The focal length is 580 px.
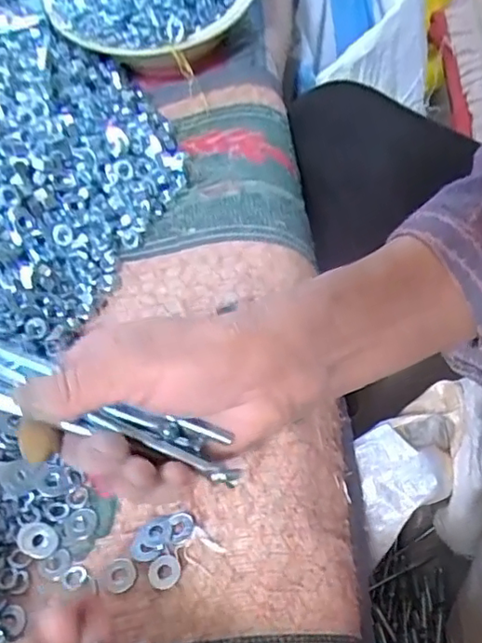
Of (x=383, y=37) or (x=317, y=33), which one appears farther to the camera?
(x=317, y=33)

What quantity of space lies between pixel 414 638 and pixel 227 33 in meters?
0.645

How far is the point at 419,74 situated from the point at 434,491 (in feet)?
1.838

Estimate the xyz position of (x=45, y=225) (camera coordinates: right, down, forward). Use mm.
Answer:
(-128, -53, 446)

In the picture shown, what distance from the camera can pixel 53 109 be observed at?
47.7 cm

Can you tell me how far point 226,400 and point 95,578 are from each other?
133 mm

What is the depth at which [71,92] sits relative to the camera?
1.647ft

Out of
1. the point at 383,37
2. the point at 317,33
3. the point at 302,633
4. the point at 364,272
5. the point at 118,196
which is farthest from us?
the point at 317,33

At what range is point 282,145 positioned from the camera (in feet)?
1.612

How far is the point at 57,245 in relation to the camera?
442 mm

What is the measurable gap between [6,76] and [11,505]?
0.315 metres

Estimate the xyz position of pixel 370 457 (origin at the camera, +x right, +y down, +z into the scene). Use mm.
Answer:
(99, 105, 420)

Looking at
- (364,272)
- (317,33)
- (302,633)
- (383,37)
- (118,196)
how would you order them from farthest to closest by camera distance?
(317,33) → (383,37) → (118,196) → (364,272) → (302,633)

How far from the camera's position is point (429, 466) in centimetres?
42.6

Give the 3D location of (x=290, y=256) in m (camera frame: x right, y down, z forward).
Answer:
(0.038, -0.038, 0.432)

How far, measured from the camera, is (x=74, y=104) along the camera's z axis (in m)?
0.496

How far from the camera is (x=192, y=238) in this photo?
44.1 cm

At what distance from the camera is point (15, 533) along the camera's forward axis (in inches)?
12.63

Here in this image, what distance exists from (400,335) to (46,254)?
0.822 ft

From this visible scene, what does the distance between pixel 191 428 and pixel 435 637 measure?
1.758ft

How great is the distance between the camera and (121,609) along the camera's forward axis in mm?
289

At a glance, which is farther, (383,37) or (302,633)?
(383,37)
